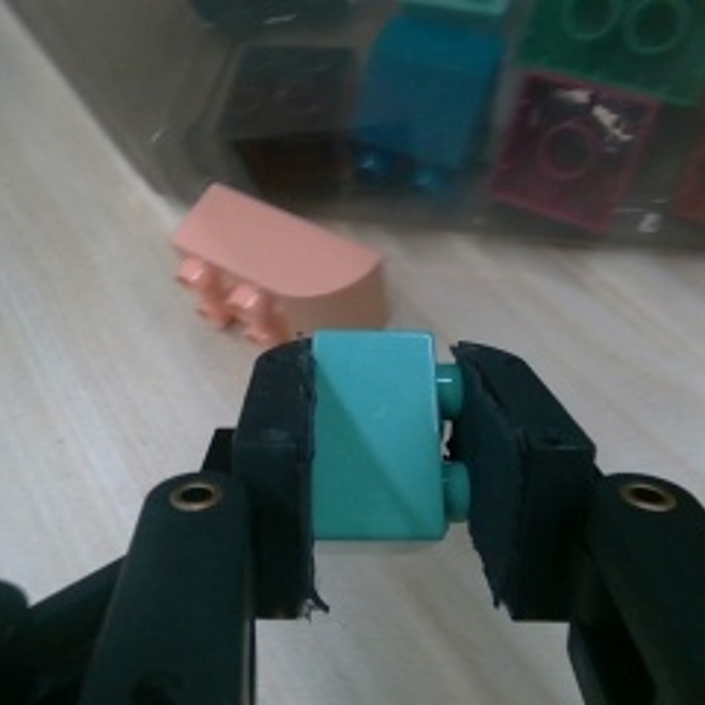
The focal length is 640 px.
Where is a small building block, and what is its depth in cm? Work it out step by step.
Position in the image: (580, 127)
Endpoints: (510, 129), (633, 168)
Size in pixels = √((633 - 510)² + (168 - 129)²) = 129 px
Actual size ≈ 3.1 cm
Distance from the camera = focal length · actual size / size in pixels = 640 · 3.1 / 129 = 15.4 cm
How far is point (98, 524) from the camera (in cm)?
15.5
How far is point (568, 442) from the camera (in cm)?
7.4
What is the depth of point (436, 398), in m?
0.096
